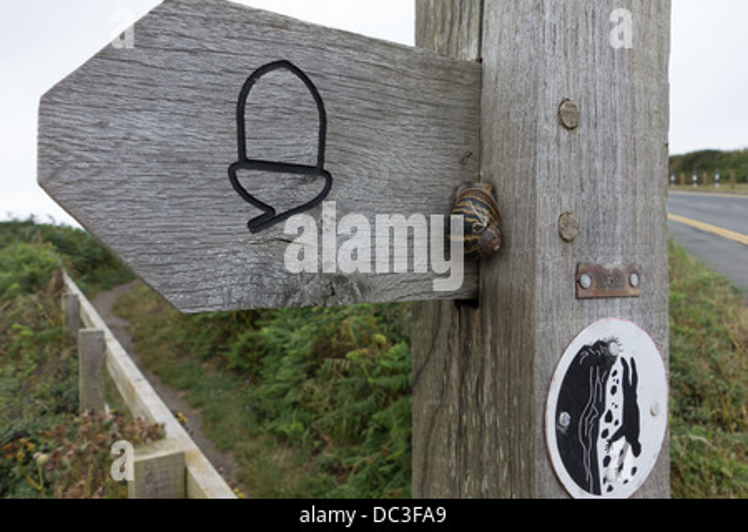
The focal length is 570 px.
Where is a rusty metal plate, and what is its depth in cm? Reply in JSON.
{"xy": [609, 281], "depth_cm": 27.1}
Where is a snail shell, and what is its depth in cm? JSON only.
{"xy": [479, 220], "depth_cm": 25.5}
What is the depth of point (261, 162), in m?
0.233
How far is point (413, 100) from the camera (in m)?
0.256
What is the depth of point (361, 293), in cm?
24.8
